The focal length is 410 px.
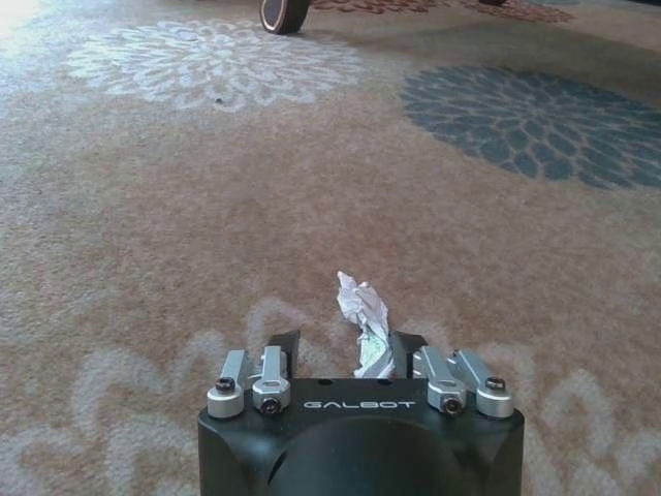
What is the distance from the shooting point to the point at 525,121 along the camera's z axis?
513 mm

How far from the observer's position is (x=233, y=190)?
357 millimetres

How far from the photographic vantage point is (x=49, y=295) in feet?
0.847

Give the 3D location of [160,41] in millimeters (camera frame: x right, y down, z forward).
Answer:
(-277, -348, 668)

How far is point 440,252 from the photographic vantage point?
1.025 ft

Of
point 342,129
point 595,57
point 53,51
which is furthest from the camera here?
point 595,57

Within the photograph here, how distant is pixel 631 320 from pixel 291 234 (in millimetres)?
246

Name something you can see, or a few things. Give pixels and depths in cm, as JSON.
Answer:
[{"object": "carpet", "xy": [208, 207], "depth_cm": 33.8}]

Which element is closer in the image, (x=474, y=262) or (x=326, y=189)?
(x=474, y=262)

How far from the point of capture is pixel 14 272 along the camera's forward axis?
27.0 cm

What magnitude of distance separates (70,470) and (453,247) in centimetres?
27.5

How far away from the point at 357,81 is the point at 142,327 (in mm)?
473

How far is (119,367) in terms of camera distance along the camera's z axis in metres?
0.223

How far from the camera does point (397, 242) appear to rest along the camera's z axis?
318mm

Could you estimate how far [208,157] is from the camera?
398 mm

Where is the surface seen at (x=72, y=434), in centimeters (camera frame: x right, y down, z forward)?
(-12.4, 9.0, 19.5)

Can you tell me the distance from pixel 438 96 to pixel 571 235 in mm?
299

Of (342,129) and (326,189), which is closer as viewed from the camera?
(326,189)
